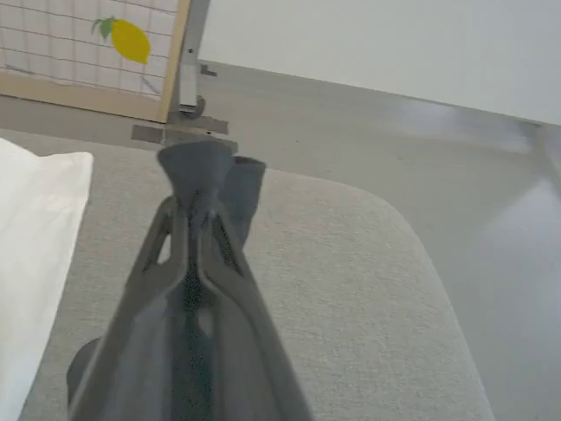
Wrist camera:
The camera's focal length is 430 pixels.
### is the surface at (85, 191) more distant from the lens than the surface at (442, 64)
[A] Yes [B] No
[B] No

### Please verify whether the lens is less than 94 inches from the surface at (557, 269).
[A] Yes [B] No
[A] Yes

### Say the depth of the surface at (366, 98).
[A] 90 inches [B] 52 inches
[B] 52 inches

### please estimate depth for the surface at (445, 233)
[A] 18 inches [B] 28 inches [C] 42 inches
[C] 42 inches

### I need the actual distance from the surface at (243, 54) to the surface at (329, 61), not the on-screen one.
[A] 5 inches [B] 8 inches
[B] 8 inches

